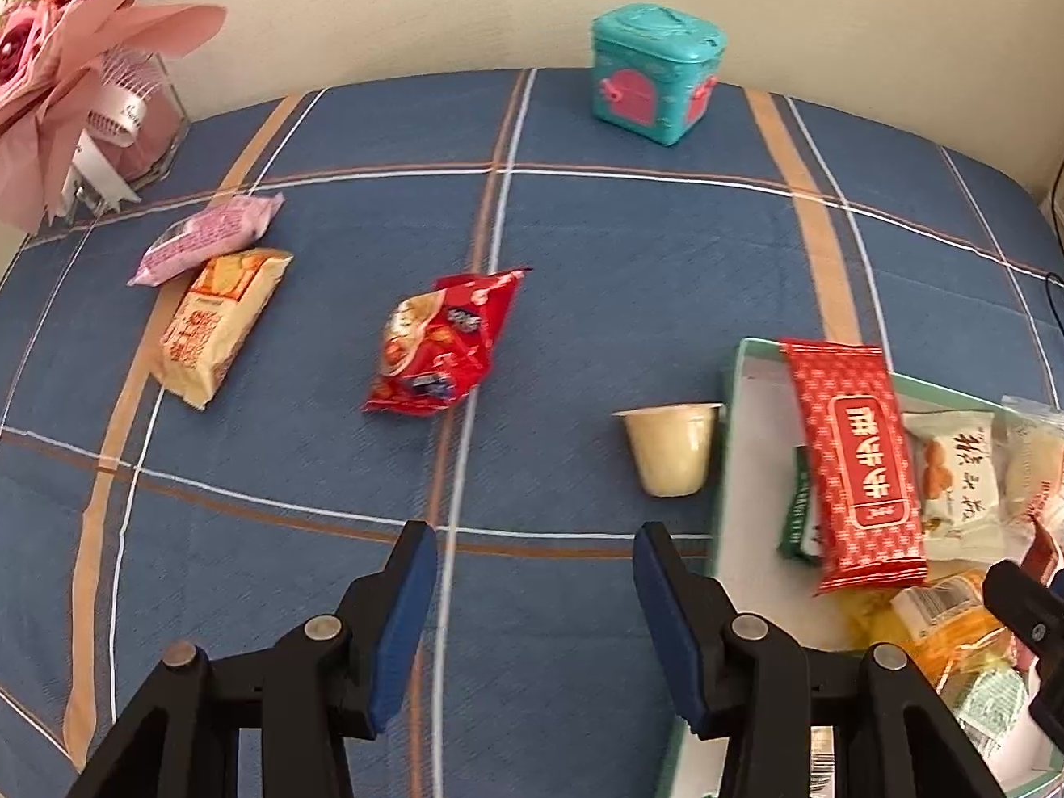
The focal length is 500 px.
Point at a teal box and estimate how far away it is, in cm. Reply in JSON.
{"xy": [655, 75], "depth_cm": 26.1}
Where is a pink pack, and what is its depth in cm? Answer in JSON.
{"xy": [207, 237], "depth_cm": 24.2}
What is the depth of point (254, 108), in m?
0.374
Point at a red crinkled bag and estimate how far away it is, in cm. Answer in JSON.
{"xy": [445, 346], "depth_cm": 20.1}
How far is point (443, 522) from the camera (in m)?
0.212
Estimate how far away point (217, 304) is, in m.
0.230
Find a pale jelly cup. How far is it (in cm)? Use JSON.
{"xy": [671, 451], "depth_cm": 19.3}
